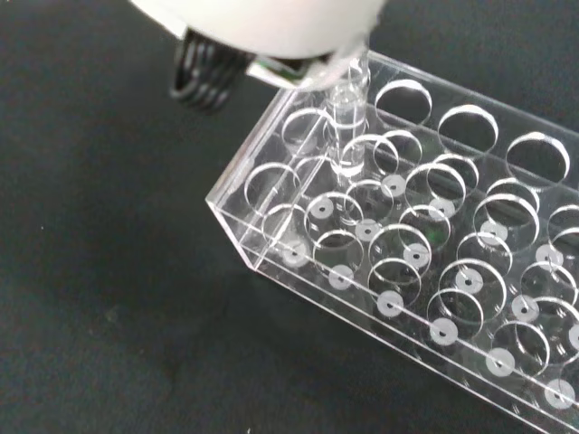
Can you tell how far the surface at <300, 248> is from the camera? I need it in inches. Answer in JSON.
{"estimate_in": 9.9}

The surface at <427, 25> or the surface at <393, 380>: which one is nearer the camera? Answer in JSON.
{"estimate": "surface at <393, 380>"}

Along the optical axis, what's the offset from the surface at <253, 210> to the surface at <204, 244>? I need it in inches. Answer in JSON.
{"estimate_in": 1.6}

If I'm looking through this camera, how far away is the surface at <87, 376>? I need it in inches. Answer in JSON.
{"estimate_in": 9.6}

